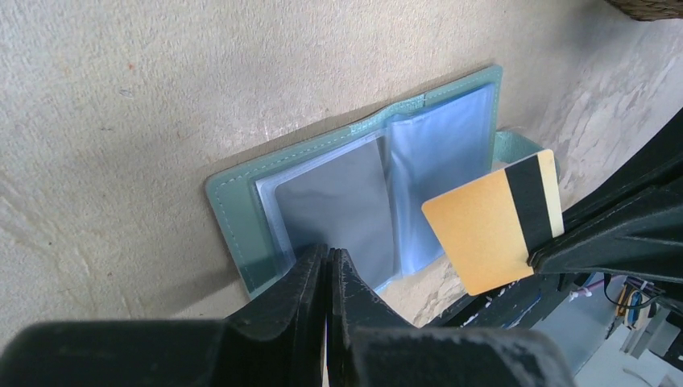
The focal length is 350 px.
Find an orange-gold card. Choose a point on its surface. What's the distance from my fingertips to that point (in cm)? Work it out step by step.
Where the fingertips would meet: pixel (328, 252), depth ~ 14.8 cm
Orange-gold card: pixel (483, 234), depth ~ 16.0 cm
Ahead = object depth - fingertip depth = 16.0 - 14.8 = 1.2 cm
Right of the fingertips ~ 7.1 cm
Down from the fingertips ~ -0.6 cm
Straight-line distance = sqrt(ahead**2 + right**2 + down**2) = sqrt(1.2**2 + 7.1**2 + (-0.6)**2) = 7.2 cm
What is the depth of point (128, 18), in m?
0.090
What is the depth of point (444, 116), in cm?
16.6
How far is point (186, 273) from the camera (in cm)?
12.8
